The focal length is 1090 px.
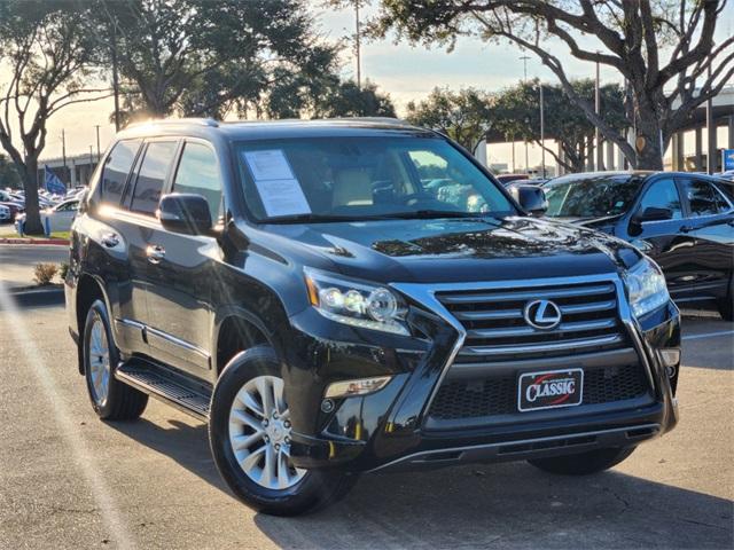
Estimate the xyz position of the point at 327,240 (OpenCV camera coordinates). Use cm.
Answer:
(-19, -16, 513)

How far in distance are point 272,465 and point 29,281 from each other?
45.5 ft

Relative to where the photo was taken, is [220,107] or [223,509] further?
[220,107]

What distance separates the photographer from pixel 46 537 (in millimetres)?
4945

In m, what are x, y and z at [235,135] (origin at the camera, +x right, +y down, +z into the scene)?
(-0.72, -0.77, 6.02)

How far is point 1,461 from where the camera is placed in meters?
6.33

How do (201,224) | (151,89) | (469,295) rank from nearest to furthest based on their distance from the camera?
(469,295) < (201,224) < (151,89)

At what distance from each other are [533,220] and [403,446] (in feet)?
6.36

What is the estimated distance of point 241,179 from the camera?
5754mm

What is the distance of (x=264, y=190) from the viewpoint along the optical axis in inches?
224

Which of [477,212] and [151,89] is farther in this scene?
[151,89]

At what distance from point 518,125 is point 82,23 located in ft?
132

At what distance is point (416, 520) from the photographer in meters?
5.07

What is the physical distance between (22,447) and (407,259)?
316 cm

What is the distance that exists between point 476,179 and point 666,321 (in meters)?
1.76

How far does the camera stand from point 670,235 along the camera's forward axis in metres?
11.5

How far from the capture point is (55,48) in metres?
35.7

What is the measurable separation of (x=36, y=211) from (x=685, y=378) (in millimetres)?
34093

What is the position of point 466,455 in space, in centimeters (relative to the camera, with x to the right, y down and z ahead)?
(41, 76, 457)

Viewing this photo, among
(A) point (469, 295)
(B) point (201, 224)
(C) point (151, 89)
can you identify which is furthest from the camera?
(C) point (151, 89)

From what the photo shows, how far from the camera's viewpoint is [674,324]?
520 centimetres

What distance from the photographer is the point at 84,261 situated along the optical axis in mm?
7438

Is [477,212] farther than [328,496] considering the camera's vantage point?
Yes
